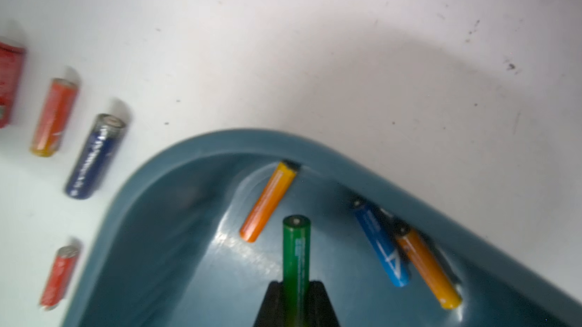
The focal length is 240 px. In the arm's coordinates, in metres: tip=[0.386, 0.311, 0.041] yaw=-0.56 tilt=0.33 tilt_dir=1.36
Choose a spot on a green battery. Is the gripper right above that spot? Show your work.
Green battery: pixel (296, 249)
Spot straight below the gripper: (290, 295)
Offset right in the picture ~ 0.003 m
Offset up in the picture ~ 0.023 m
Picture right, in the arm's axes = (cos(yaw), sin(yaw)) = (cos(-0.56), sin(-0.56)) = (0.847, -0.531)
Picture up, in the arm's axes = (-sin(yaw), cos(yaw)) = (0.531, 0.847)
Move = offset right * picture right + offset up * picture up = 0.003 * (0.847, -0.531) + 0.023 * (0.531, 0.847) = (0.015, 0.018) m
New position = tip + move = (0.386, 0.311) + (0.015, 0.018) = (0.401, 0.329) m
Distance to move = sqrt(0.015**2 + 0.018**2) = 0.023 m
Lined up (within 0.02 m)? 0.023 >= 0.02, so no
